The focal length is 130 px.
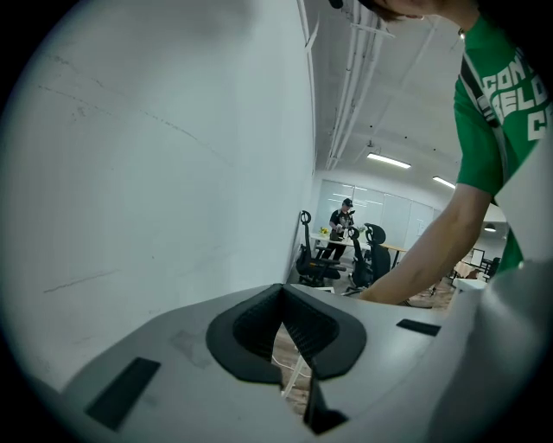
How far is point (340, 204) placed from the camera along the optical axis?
359.2 cm

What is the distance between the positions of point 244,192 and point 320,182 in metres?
3.787

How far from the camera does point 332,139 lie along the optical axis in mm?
2089

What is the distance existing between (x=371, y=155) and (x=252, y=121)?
3207 mm

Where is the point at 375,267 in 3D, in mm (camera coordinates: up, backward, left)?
(-407, -933, -843)

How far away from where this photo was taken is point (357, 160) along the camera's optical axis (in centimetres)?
330.1

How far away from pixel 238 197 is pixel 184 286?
0.194 m

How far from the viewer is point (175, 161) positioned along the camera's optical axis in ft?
0.396

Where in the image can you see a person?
[344, 221]

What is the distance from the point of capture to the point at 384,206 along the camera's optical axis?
10.640 ft

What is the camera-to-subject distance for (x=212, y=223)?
0.206 meters

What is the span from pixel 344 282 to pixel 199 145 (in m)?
2.835

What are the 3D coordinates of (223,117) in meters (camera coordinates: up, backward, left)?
(0.164, -0.167, 0.086)

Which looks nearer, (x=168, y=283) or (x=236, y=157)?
(x=168, y=283)

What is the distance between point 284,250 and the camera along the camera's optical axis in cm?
104.5

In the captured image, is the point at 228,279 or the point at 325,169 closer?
the point at 228,279

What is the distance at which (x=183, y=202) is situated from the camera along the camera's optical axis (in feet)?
0.477

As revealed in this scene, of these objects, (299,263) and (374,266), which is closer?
(374,266)
